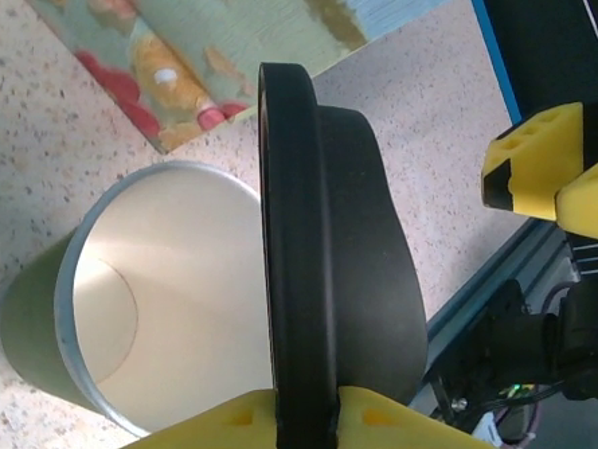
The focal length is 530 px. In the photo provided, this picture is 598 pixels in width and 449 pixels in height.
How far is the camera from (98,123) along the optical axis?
268 mm

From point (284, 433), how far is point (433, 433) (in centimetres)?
2.1

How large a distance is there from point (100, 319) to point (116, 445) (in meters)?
0.059

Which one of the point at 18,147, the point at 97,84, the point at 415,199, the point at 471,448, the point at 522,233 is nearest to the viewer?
the point at 471,448

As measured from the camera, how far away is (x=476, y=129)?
0.588m

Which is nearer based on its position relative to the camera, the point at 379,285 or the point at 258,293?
the point at 379,285

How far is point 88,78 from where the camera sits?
0.877ft

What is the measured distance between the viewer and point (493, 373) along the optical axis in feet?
1.544

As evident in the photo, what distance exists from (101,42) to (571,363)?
40.0cm

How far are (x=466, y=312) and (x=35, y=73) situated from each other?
406mm

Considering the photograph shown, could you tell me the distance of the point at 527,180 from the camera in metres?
0.233

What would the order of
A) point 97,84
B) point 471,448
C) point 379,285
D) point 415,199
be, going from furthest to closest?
point 415,199
point 97,84
point 379,285
point 471,448

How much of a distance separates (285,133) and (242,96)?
16.1 centimetres

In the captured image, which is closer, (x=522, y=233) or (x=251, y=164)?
(x=251, y=164)

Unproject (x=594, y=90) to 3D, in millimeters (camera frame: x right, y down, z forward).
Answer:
(374, -169, 656)

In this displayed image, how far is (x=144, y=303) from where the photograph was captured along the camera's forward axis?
0.839 ft

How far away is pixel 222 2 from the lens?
7.86 inches

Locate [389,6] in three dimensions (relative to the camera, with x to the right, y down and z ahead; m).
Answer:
(0.030, -0.073, 0.174)

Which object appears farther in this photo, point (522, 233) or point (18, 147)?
point (522, 233)

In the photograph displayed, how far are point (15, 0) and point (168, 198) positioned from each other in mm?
148

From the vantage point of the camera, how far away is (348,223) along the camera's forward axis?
0.100m

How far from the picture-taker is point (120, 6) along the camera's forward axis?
0.227 m

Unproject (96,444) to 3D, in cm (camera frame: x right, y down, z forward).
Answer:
(-9.2, 10.0, 23.6)
